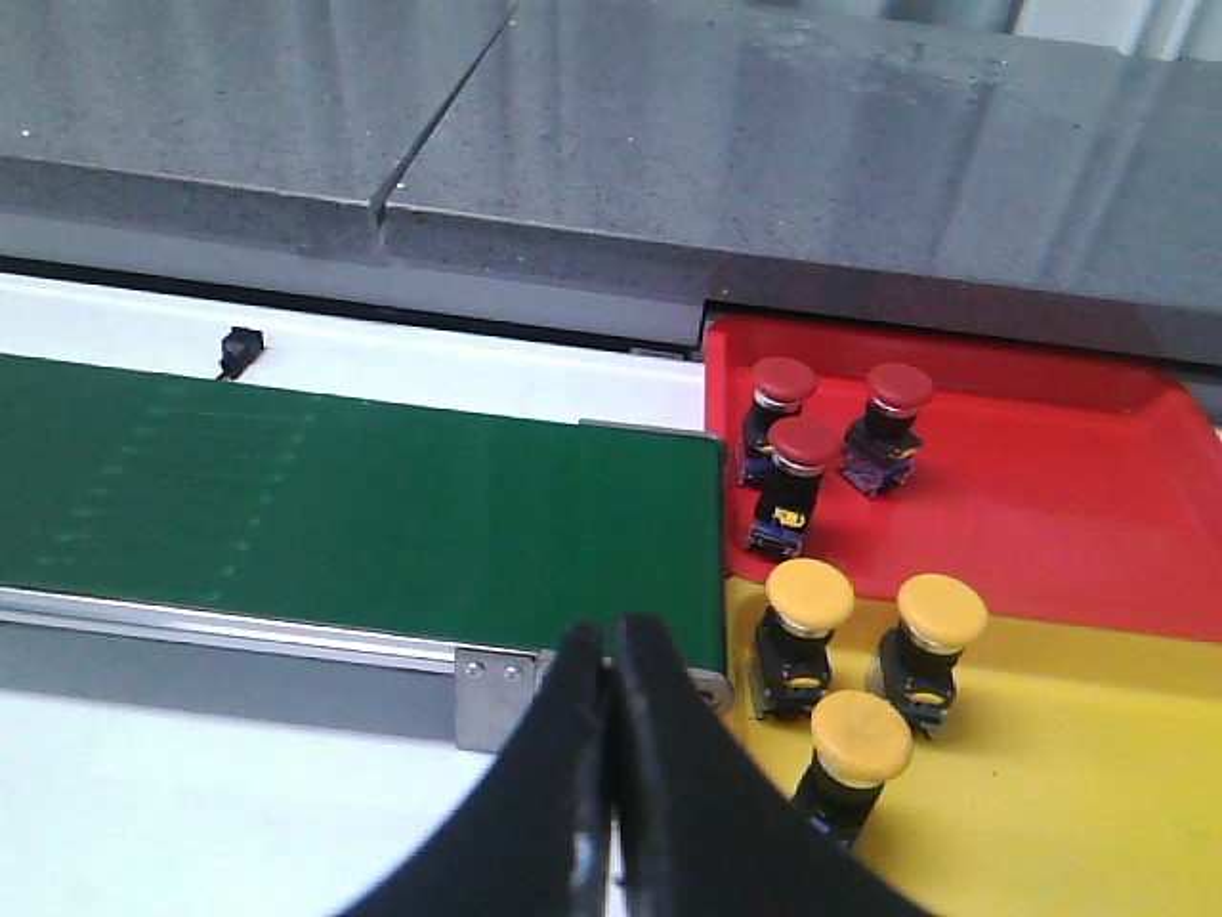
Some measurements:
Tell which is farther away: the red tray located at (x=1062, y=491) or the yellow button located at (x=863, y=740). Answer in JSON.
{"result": "red tray"}
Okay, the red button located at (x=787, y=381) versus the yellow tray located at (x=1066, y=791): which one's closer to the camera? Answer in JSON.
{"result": "yellow tray"}
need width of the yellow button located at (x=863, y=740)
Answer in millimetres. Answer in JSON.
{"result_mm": 36}
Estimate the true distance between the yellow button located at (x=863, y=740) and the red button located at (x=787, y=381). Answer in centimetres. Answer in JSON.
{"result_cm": 22.8}
